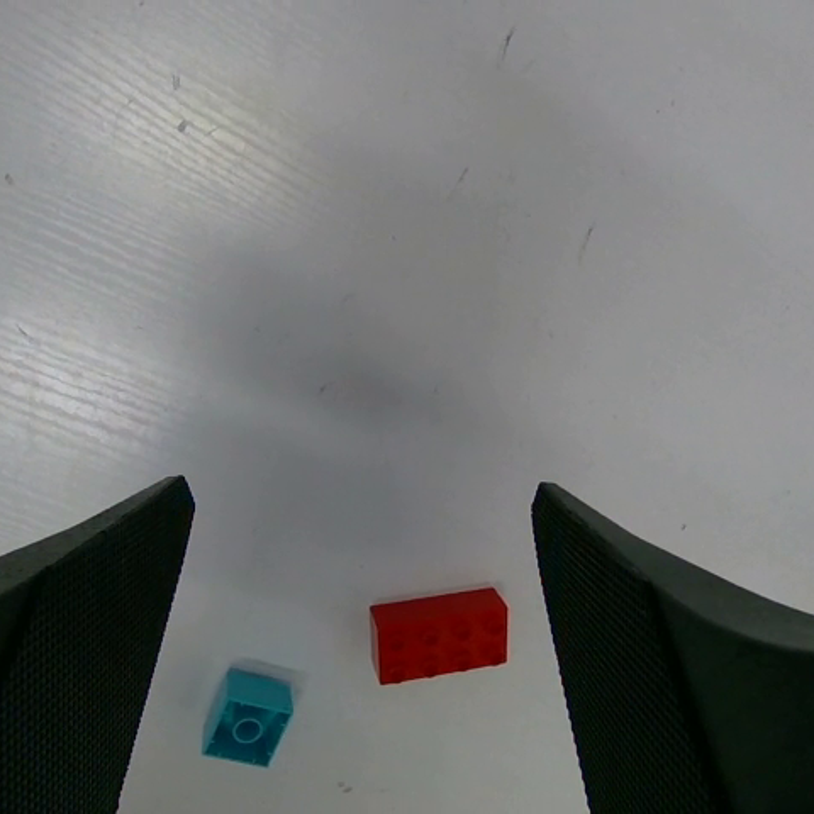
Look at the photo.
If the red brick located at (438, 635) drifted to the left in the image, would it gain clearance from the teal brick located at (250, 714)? no
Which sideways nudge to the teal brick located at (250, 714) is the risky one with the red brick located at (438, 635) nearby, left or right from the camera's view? right
